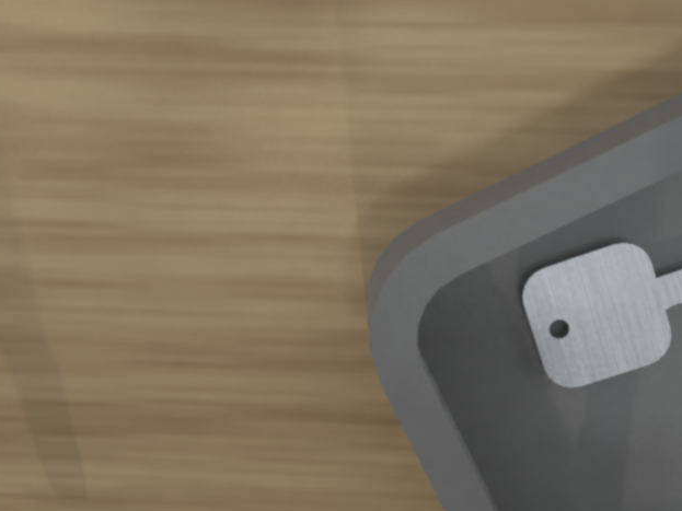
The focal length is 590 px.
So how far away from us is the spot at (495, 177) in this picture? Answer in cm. 12.0
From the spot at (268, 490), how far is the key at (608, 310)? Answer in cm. 8.1
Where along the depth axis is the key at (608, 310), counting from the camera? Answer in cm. 11.7
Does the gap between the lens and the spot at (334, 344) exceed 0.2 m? nope
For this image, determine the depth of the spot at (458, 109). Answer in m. 0.119
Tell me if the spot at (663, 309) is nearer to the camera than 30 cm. yep
